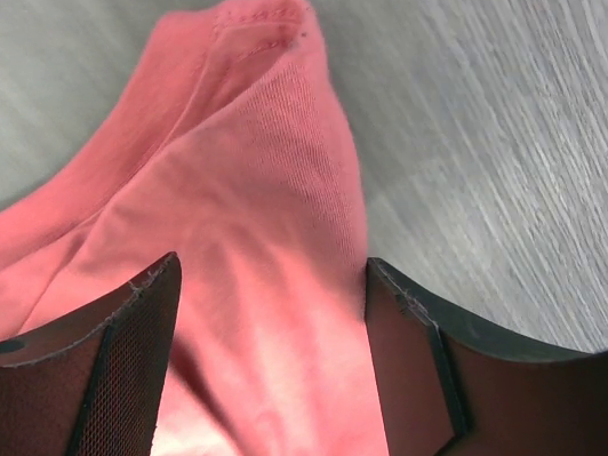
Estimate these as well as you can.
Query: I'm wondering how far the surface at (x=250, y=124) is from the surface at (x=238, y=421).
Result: 12.5 centimetres
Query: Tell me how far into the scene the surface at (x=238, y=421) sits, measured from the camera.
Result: 19.0 centimetres
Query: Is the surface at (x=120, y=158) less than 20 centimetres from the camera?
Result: Yes
